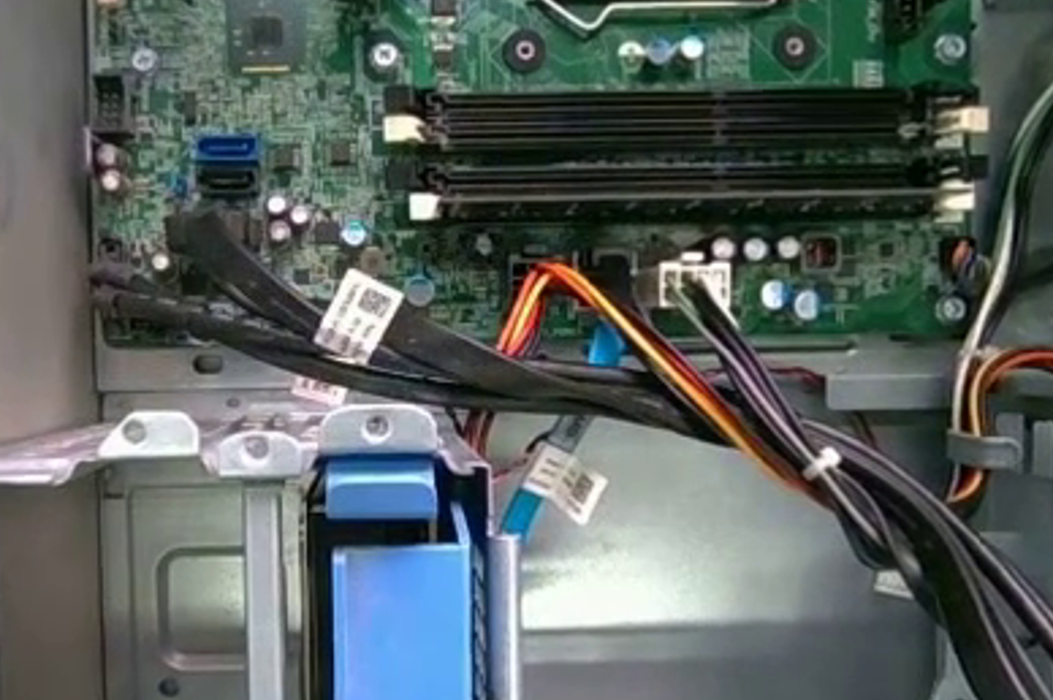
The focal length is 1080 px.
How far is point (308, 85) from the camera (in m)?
0.297
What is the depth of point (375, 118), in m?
0.297
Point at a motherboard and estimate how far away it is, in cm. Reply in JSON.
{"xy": [460, 14], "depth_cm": 29.6}
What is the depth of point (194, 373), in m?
0.310
